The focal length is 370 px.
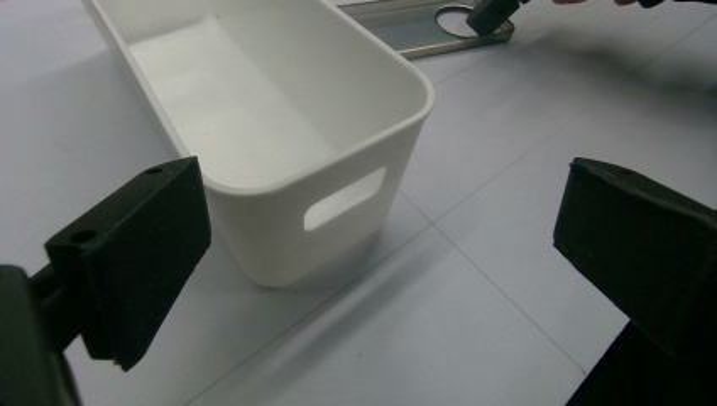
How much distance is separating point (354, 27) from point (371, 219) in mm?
92

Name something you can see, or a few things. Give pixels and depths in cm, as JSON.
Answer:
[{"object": "empty white bin", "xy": [279, 109], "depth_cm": 26.4}]

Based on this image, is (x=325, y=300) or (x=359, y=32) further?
(x=325, y=300)

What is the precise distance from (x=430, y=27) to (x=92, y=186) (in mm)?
304

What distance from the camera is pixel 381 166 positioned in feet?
0.479

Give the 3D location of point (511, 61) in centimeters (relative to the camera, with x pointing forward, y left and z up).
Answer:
(32.7, -13.7, 12.7)

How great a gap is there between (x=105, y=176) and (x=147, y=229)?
195 millimetres

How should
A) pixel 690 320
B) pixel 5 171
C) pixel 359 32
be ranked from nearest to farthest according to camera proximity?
pixel 690 320, pixel 359 32, pixel 5 171

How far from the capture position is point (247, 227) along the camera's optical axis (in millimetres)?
129

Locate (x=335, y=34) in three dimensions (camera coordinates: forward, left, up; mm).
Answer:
(181, 11, 83)

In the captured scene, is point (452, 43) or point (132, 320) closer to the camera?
point (132, 320)

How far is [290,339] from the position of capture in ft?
0.584

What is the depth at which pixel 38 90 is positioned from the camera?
0.263m

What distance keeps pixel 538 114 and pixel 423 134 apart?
0.100m

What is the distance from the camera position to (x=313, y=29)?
0.643 feet

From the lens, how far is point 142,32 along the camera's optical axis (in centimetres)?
29.5

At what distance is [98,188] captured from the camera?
0.219 meters

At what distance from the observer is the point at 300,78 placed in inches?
9.23
